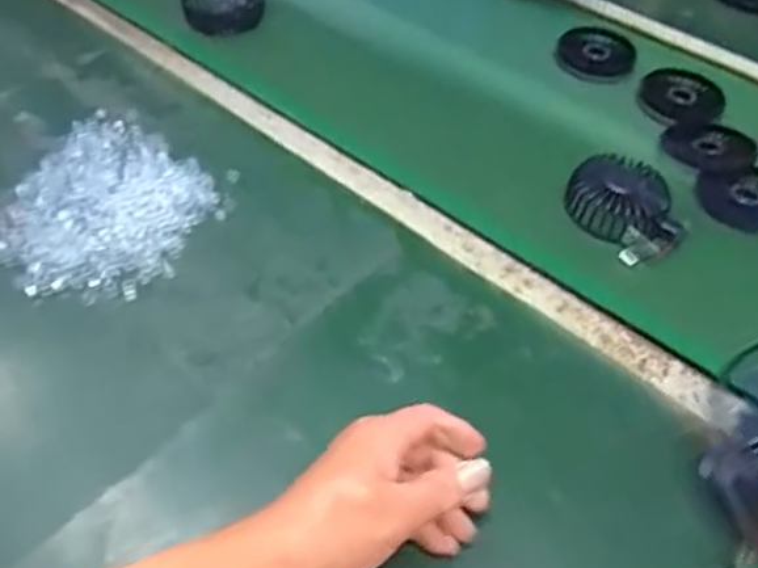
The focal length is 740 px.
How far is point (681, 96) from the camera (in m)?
0.768
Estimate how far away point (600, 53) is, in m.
0.818
